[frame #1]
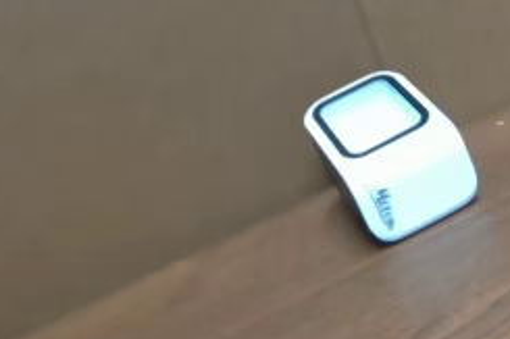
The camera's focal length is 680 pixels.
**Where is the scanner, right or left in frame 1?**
right

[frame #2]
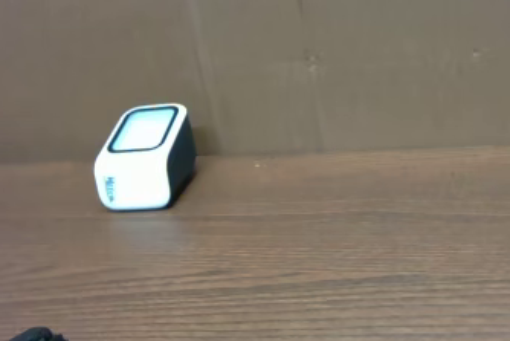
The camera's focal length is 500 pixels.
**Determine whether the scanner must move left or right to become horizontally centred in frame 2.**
right

